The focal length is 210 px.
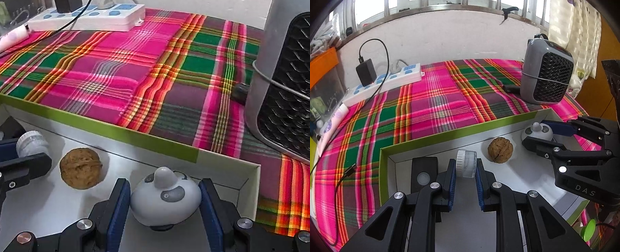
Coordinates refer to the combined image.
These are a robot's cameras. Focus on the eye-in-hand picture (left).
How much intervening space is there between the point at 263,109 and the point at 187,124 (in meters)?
0.066

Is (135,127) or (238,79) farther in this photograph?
(238,79)

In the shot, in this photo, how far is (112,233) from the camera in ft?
0.239

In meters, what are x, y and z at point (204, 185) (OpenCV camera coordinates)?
(0.027, 0.032, 0.109)

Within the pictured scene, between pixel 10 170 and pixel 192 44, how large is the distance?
26.0cm

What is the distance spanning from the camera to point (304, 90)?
0.337 ft

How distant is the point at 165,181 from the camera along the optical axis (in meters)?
0.107

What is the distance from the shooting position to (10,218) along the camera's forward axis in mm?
121

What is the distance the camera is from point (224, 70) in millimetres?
227

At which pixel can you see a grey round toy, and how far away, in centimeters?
[165, 198], 10.3 centimeters

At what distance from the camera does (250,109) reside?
147 mm

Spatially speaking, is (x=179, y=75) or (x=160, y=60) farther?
(x=160, y=60)

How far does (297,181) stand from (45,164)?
19.2cm

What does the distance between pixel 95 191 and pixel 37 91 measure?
154 mm

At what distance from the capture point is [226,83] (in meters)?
0.212

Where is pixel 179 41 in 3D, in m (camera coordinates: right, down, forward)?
(0.034, -0.118, 0.275)

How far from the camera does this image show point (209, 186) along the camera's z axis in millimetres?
105

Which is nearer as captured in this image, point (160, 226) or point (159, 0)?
point (160, 226)
